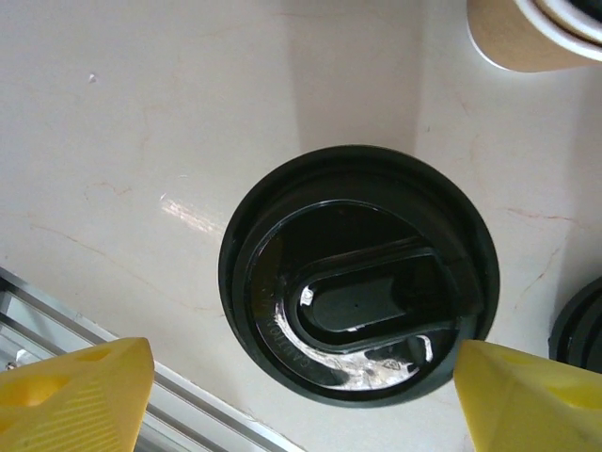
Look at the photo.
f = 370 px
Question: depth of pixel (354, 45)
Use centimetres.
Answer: 20.2

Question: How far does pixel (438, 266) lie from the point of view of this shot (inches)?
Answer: 3.9

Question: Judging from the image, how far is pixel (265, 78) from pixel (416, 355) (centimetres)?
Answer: 17.1

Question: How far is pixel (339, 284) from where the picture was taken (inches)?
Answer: 4.1

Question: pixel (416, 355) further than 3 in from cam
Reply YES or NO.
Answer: YES

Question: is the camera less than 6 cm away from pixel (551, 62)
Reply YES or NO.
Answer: NO

